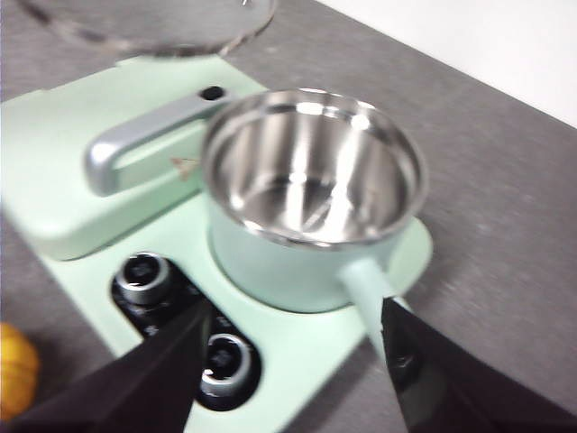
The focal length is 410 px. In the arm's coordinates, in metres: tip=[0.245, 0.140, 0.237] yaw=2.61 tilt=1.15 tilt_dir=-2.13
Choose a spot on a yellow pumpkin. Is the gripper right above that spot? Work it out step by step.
Yellow pumpkin: at (21, 364)
Where the gripper would land: below the picture
Error right in the picture ≈ -0.172 m
Error up in the picture ≈ 0.054 m
Picture right, in the arm's axes = (cos(yaw), sin(yaw)) = (cos(2.61), sin(2.61)) = (-0.862, 0.507)
Picture up, in the arm's axes = (-sin(yaw), cos(yaw)) = (-0.507, -0.862)
Move = error right · picture right + error up · picture up = -0.172 · (-0.862, 0.507) + 0.054 · (-0.507, -0.862) = (0.121, -0.134) m
New position = tip + move = (0.245, 0.140) + (0.121, -0.134) = (0.366, 0.006) m
Length of the move = √(0.121² + (-0.134)²) = 0.181 m
Lined up (within 0.02 m)? 0.181 ≥ 0.02, so no
